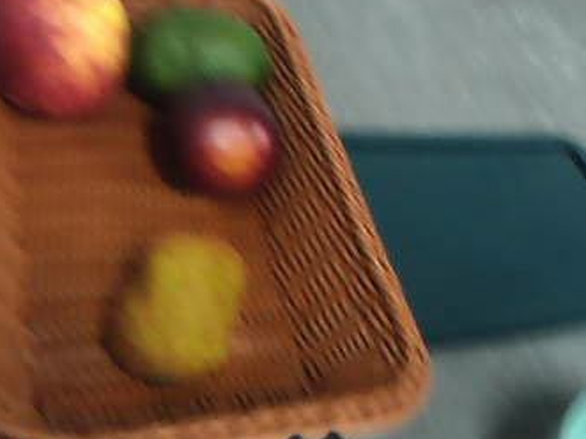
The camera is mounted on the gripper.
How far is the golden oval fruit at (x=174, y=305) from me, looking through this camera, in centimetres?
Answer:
Depth: 33cm.
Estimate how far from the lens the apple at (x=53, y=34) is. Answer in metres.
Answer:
About 0.39m.
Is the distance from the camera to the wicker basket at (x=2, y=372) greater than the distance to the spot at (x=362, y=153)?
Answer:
No
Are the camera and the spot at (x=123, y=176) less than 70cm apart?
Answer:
Yes
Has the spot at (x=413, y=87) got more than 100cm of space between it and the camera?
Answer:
No
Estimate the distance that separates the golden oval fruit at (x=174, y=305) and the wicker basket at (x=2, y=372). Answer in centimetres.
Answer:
~7cm
